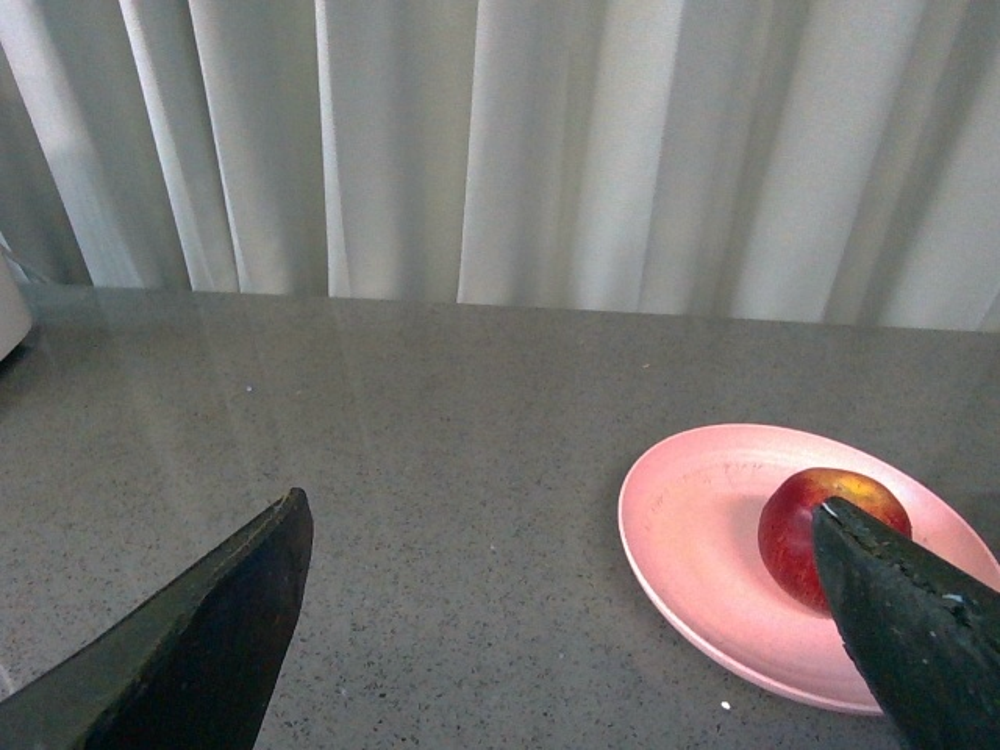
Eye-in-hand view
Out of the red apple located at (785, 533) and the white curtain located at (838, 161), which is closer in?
red apple
